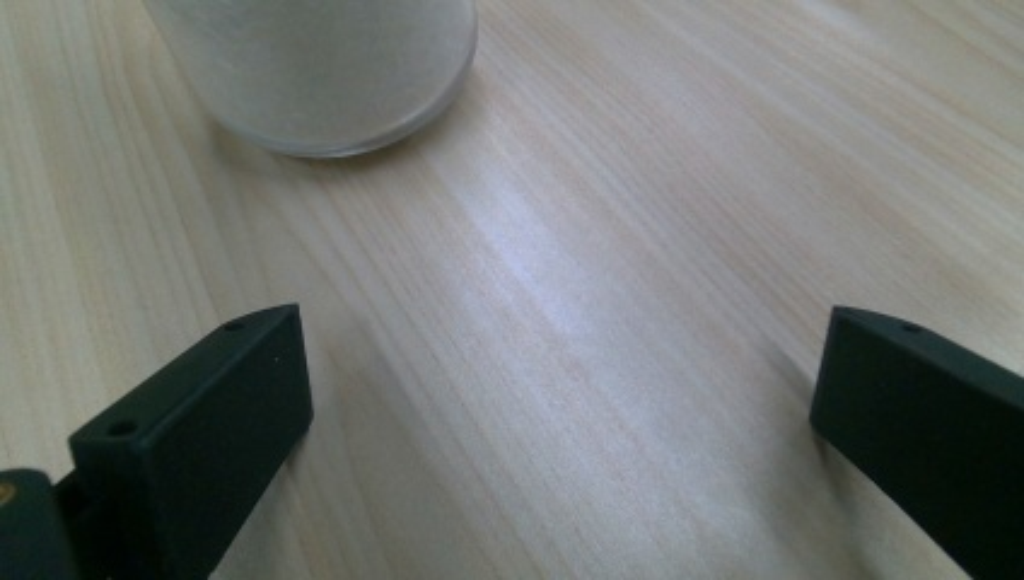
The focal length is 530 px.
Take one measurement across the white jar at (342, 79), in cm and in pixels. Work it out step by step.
Real size ≈ 8.2 cm
Edge pixels: (189, 79), (464, 79)
Size in the image = 464 − 189 = 275 px
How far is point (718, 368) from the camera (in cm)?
14.5
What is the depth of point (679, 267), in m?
0.16
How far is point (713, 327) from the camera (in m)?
0.15
